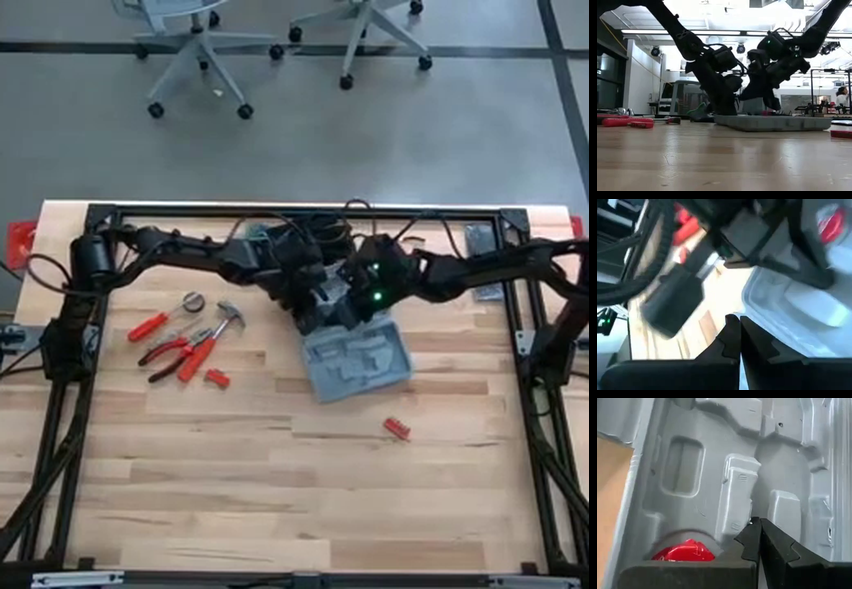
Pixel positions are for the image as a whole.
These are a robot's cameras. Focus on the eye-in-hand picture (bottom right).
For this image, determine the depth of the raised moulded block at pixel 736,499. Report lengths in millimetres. 97
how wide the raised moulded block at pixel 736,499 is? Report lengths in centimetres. 1.8
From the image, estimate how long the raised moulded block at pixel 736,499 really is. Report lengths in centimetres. 4.8
